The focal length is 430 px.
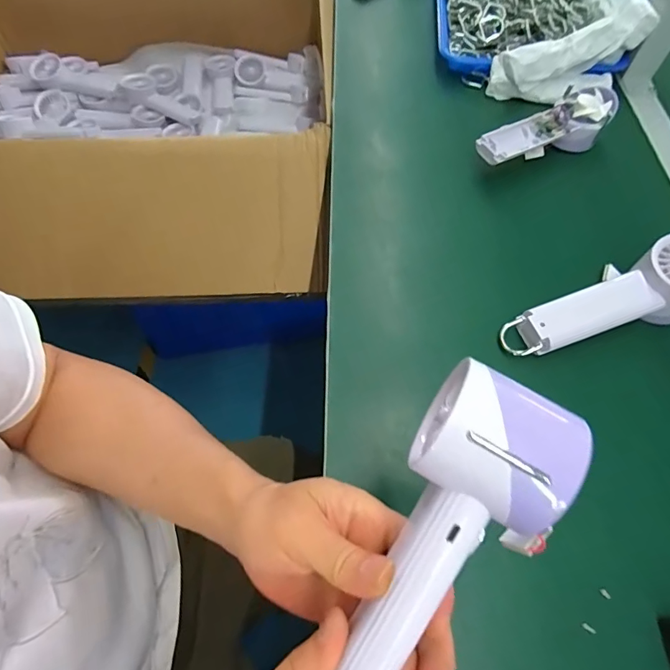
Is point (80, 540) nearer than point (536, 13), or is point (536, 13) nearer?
point (80, 540)

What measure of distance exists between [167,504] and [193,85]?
0.852m

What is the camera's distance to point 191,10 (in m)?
0.901

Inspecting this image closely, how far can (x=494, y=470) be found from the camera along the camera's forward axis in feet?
0.620

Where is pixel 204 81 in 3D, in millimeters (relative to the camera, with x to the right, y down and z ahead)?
(-282, -545, 897)

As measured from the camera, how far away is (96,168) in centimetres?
57.1

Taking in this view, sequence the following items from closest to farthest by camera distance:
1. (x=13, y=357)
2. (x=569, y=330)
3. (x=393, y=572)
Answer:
(x=393, y=572), (x=13, y=357), (x=569, y=330)

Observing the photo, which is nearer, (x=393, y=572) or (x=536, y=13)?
(x=393, y=572)

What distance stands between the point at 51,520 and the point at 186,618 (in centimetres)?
18.6

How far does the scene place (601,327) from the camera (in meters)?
0.390

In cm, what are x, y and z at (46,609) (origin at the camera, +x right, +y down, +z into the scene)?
(-19.9, 19.0, 29.1)

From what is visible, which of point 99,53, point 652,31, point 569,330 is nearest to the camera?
point 569,330

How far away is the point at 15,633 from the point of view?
267 millimetres

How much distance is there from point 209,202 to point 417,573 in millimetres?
531

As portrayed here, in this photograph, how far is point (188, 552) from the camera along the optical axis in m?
0.419

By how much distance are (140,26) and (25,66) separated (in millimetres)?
271

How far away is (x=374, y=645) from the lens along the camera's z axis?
205 mm

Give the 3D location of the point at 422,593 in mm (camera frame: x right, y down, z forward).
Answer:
(40, 120, 203)

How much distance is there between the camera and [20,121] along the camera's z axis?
2.398 ft

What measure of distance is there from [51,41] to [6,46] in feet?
0.308

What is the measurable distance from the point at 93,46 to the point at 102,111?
315 millimetres

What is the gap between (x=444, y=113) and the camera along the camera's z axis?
23.06 inches

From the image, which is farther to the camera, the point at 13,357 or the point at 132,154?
the point at 132,154
